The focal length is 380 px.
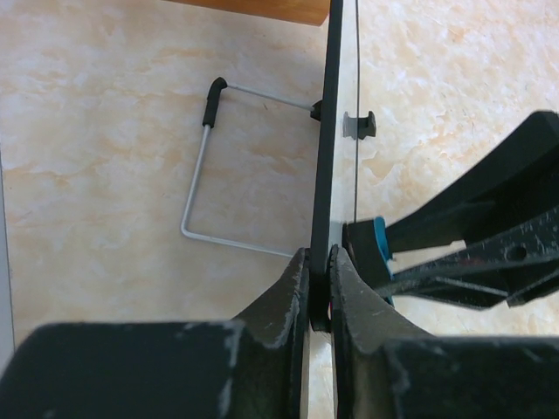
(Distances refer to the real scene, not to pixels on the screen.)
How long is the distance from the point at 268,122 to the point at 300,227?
10.8cm

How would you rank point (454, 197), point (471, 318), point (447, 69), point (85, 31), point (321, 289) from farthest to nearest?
1. point (447, 69)
2. point (471, 318)
3. point (85, 31)
4. point (454, 197)
5. point (321, 289)

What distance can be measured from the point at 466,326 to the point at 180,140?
0.331 metres

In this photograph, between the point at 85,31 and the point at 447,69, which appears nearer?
the point at 85,31

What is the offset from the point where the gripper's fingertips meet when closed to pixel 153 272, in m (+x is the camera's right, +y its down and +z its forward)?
(-0.109, 0.027, 0.141)

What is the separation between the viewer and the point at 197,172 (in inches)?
12.76

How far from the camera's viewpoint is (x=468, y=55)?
0.533 m

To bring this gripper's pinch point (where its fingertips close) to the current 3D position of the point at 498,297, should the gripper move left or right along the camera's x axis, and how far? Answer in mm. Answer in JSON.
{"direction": "right", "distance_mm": 108}

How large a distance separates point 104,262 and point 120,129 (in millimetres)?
109

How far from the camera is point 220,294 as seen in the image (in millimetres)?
299

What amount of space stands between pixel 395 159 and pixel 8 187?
34.3 centimetres

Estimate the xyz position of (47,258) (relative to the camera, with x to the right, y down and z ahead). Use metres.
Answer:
(-0.155, 0.033, 0.270)

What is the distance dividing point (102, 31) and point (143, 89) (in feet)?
0.207

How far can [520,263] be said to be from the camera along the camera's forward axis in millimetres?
161

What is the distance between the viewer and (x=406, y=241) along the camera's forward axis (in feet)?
0.708

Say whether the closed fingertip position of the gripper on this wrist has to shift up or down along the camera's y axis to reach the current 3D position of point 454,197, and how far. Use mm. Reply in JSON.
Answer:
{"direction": "up", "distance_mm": 26}

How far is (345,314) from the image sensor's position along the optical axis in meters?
0.077

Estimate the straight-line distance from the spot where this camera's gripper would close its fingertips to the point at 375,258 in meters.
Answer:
0.059

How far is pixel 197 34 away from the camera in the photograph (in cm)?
37.6

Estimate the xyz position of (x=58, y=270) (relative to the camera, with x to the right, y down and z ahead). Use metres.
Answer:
(-0.148, 0.041, 0.270)

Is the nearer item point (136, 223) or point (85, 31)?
point (136, 223)

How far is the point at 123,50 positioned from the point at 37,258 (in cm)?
19.0

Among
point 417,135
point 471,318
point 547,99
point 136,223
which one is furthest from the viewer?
point 547,99

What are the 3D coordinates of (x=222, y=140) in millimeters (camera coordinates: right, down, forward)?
(-50, -62, 346)

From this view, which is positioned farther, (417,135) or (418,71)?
(418,71)

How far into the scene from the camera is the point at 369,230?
0.198 metres

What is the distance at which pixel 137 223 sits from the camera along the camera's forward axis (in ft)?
0.976
